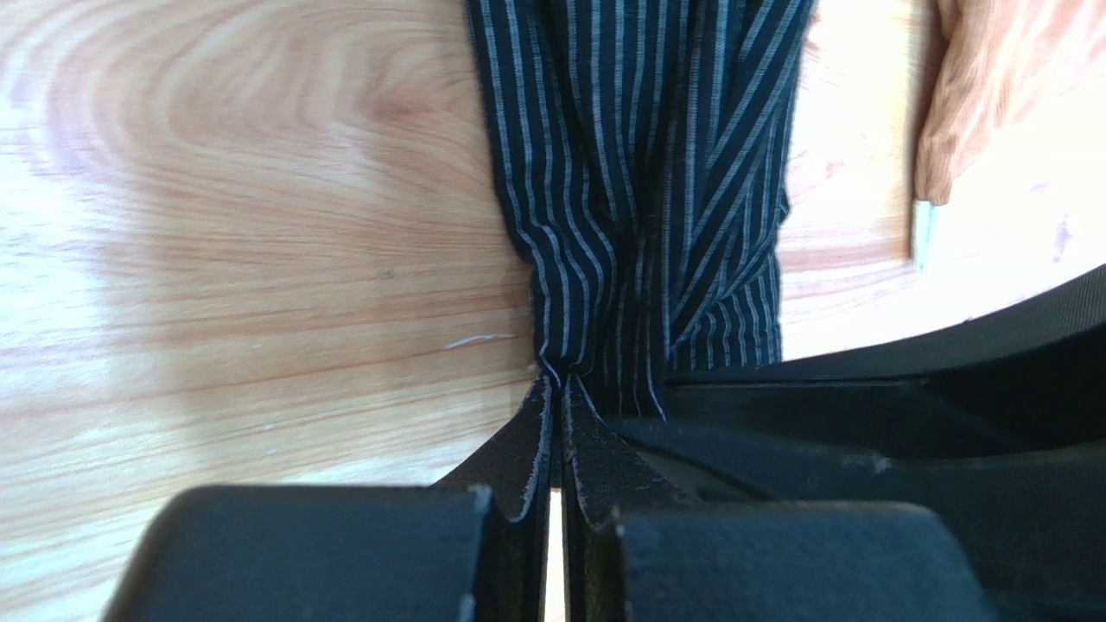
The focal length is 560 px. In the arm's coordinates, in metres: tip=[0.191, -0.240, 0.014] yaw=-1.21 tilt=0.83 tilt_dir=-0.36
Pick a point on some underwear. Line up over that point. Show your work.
Underwear: at (649, 155)
Where the gripper would land: (558, 387)
Gap right in the picture: about 0.027 m
Gap up in the picture: about 0.059 m
Picture right, in the arm's axes = (cos(yaw), sin(yaw)) = (cos(-1.21), sin(-1.21)) = (0.353, -0.936)
Picture up, in the arm's axes = (-sin(yaw), cos(yaw)) = (0.936, 0.353)
Move = gap right * picture right + gap up * picture up = 0.027 * (0.353, -0.936) + 0.059 * (0.936, 0.353) = (0.065, -0.004) m
Goal = tip + move = (0.191, -0.240) + (0.065, -0.004) = (0.256, -0.244) m
Length of the move = sqrt(0.065^2 + (-0.004)^2) = 0.065 m
Already lined up (within 0.02 m)? 0.065 >= 0.02, so no
